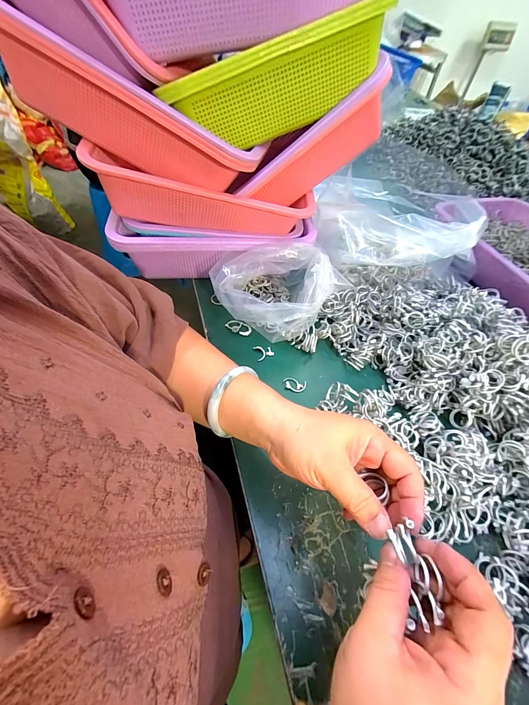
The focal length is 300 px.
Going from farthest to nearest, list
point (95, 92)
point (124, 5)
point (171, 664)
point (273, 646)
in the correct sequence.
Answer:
point (273, 646), point (95, 92), point (124, 5), point (171, 664)

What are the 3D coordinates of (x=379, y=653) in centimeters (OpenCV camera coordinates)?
(5.8, 15.3, 15.3)

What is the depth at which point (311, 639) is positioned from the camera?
0.797ft

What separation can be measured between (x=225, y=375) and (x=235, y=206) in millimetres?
243

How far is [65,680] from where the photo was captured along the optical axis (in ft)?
0.372

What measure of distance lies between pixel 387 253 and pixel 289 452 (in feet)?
1.126

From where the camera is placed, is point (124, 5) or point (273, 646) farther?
point (273, 646)

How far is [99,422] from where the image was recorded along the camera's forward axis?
0.167 metres

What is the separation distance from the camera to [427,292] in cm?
43.8

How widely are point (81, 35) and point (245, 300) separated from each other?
0.301 metres

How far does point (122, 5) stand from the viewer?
263 millimetres

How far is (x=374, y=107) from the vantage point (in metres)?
0.354

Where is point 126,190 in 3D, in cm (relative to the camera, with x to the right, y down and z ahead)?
(-17.2, -20.2, 37.7)

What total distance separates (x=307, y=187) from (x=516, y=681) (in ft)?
1.792

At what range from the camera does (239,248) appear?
1.411 ft

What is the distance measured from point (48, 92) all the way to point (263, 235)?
0.921ft

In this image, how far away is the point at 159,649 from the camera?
0.150 metres

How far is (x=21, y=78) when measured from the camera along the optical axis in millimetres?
321

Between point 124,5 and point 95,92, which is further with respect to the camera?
point 95,92

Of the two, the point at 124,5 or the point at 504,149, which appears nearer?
the point at 124,5

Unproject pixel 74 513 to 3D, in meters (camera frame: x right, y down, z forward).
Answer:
(-0.089, 0.076, 0.141)

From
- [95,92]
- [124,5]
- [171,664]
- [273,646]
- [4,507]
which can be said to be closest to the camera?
[4,507]

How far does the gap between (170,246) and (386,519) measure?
0.398 meters
